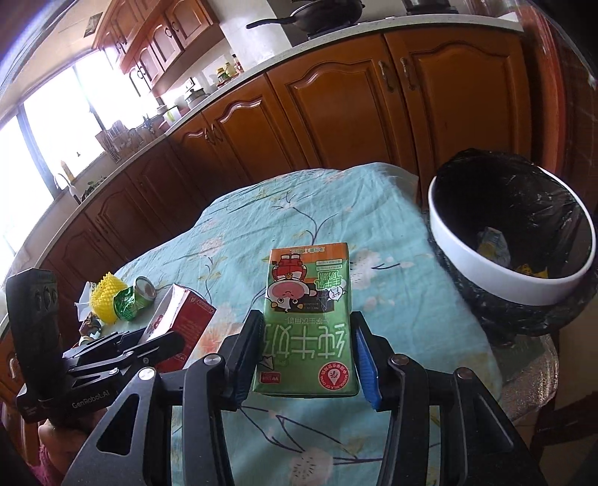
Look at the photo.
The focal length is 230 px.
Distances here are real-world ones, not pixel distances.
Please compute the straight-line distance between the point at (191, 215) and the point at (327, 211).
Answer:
approx 137.0 cm
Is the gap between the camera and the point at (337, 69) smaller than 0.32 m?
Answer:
No
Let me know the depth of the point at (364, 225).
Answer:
Somewhere near 25.1 cm.
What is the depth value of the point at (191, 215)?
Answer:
The point at (191, 215) sits about 140.4 cm away.
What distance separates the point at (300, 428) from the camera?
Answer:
12.3 cm, roughly.
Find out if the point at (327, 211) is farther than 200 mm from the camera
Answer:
Yes
